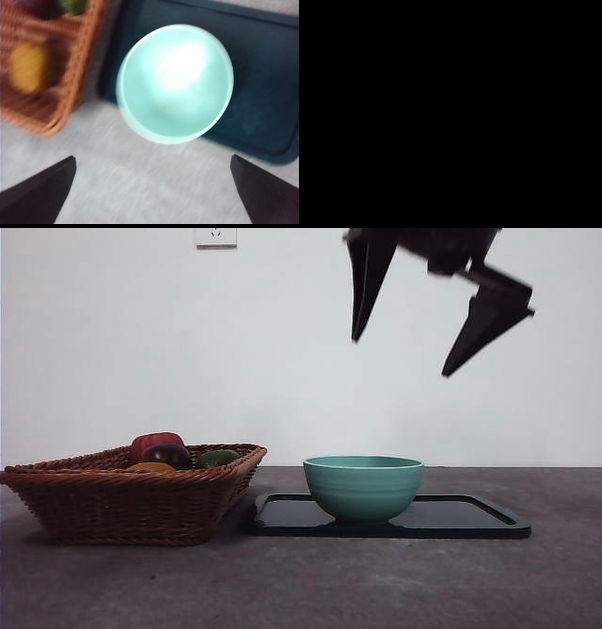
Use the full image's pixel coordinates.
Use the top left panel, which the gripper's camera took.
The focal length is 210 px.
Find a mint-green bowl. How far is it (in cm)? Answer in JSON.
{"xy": [175, 84], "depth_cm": 27.4}
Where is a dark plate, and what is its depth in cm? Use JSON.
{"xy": [261, 93], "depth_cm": 24.7}
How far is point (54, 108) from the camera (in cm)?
30.3
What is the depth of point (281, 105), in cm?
24.1
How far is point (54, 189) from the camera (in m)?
0.100
